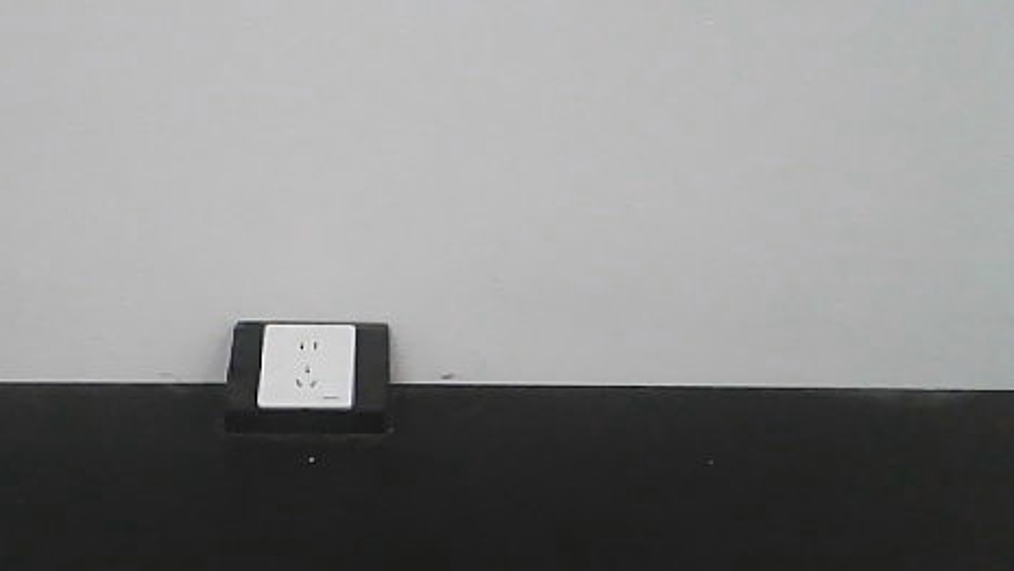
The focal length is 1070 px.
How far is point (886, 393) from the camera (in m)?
1.05
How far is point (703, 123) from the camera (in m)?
0.94
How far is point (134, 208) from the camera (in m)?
0.97
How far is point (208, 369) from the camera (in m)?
1.04
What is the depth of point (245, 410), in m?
0.96
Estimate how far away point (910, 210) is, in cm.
98.3
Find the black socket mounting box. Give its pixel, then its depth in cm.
(282, 378), 97.0 cm
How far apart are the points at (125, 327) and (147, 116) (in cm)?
21.0
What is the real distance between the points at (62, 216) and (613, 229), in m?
0.51
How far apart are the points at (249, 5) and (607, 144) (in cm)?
33.1
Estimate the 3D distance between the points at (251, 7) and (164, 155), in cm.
15.4
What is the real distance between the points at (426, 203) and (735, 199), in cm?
27.9
